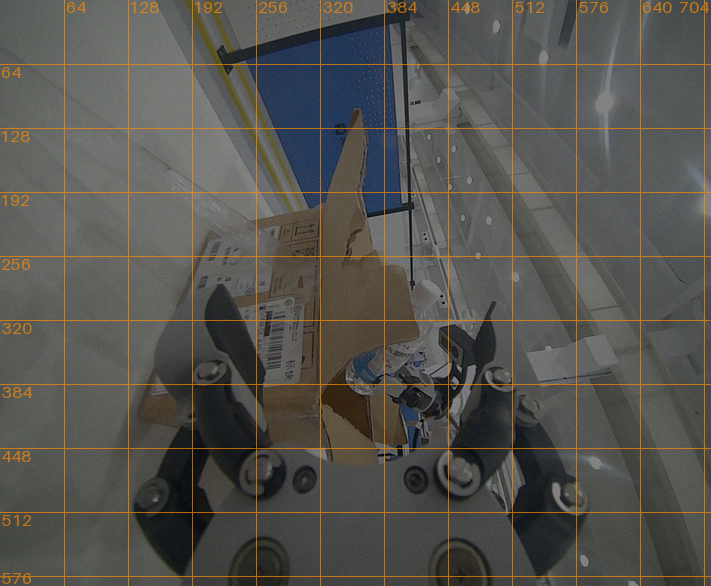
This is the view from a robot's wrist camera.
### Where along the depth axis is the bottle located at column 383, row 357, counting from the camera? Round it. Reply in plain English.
Estimated at 0.3 meters.

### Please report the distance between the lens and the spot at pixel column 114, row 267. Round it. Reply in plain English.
0.2 meters or so.

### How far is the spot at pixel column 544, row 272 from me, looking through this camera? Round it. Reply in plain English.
Close to 5.5 meters.

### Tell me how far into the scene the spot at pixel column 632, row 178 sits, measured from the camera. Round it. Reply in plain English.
The spot at pixel column 632, row 178 sits about 4.0 meters away.

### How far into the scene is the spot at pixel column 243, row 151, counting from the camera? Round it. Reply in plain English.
Estimated at 1.7 meters.

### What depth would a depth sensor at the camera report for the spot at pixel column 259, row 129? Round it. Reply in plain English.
The camera is 1.9 meters from the spot at pixel column 259, row 129.

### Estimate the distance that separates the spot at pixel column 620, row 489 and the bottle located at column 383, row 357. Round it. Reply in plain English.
I get 6.3 meters.

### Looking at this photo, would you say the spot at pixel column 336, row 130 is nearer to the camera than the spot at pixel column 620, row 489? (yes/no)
yes

